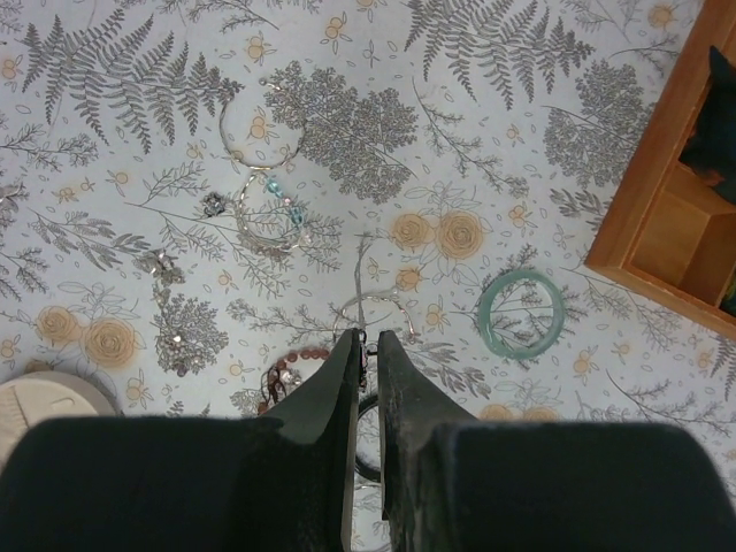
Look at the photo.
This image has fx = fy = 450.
How far into the scene is the spot at pixel [280, 154], counting from the camera? Answer: 35.0cm
checking depth order, the spot at pixel [628, 437] or the spot at pixel [377, 44] nearer the camera? Answer: the spot at pixel [628, 437]
distance from camera to the spot at pixel [567, 168]? Answer: 37.5cm
What's the camera's distance to the spot at pixel [317, 46]? Answer: 34.7cm
How far back from the lens is the spot at pixel [467, 92]? Answer: 36.1cm
From the camera, how far is the spot at pixel [600, 101]? Answer: 37.4cm
